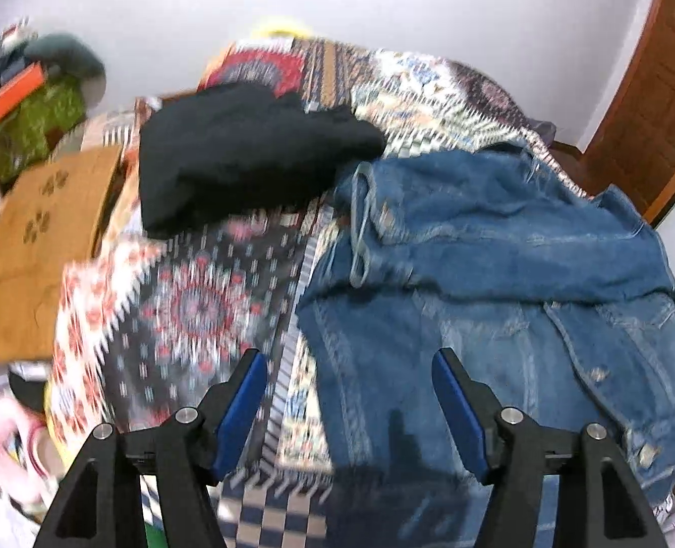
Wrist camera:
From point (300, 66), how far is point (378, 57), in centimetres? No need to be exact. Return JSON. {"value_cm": 20}
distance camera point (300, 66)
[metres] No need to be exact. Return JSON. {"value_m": 0.50}
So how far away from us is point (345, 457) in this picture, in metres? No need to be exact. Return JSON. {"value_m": 0.16}
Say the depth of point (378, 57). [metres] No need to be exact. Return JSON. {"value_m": 0.57}
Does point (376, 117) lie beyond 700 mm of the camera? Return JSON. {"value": false}
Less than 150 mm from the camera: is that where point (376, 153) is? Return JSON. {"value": false}
